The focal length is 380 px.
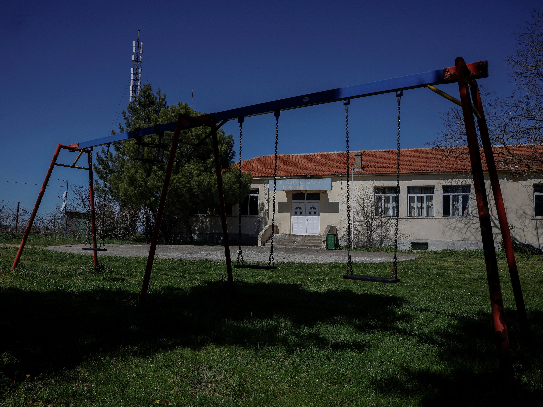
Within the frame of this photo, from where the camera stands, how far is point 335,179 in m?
22.2

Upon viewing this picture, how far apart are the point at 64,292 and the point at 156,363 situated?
123 inches

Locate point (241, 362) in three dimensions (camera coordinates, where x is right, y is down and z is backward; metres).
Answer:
(-0.26, 1.34, -3.24)

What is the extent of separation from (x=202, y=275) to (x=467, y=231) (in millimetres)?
16103

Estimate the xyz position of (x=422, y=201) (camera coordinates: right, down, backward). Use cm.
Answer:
(809, -14, -2090)

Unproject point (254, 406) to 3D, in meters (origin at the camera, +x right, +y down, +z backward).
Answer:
(-0.11, 1.36, -2.58)

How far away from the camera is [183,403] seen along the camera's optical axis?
2567 millimetres

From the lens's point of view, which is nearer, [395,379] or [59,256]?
[395,379]

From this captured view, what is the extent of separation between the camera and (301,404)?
2629 mm

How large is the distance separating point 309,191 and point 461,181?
7975mm

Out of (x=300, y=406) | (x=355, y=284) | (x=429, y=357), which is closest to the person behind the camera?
(x=300, y=406)

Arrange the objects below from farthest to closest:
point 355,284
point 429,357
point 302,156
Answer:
point 302,156
point 355,284
point 429,357

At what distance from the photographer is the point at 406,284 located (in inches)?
316

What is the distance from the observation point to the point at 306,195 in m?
22.9

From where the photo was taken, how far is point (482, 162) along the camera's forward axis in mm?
19606

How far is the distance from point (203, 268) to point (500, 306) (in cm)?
739

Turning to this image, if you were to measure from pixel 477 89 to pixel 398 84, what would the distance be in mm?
814

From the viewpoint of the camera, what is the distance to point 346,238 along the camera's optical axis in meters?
21.2

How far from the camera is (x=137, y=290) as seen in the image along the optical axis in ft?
19.5

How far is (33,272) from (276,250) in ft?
40.1

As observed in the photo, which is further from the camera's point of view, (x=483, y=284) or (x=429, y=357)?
(x=483, y=284)

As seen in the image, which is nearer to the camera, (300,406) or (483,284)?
(300,406)

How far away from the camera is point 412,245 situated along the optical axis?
2059 cm
